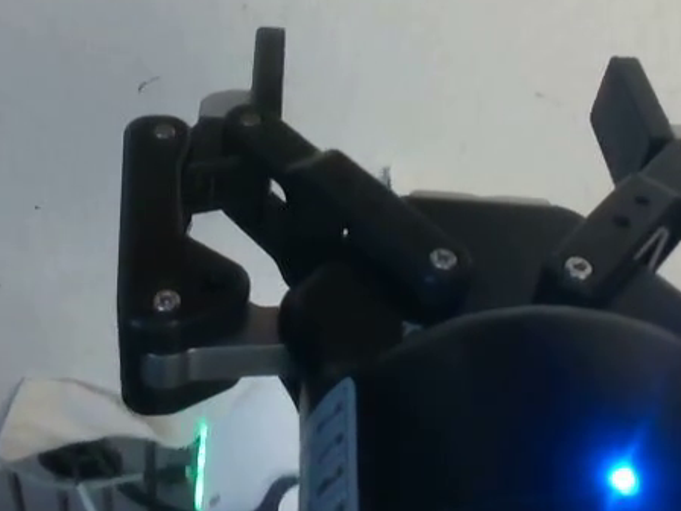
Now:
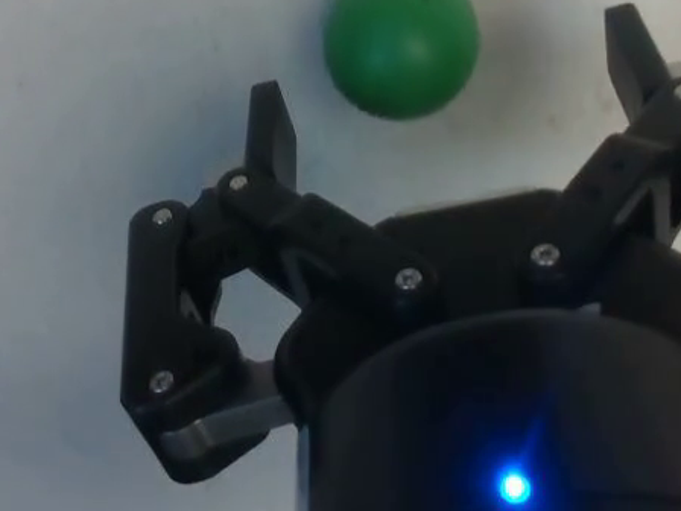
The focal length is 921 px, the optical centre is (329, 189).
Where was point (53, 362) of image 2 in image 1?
out of view
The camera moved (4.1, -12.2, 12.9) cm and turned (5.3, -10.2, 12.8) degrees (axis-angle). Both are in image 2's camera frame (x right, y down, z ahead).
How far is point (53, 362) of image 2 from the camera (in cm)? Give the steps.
Same point in image 1: out of view, so can't triangulate
Depth: about 36.8 cm
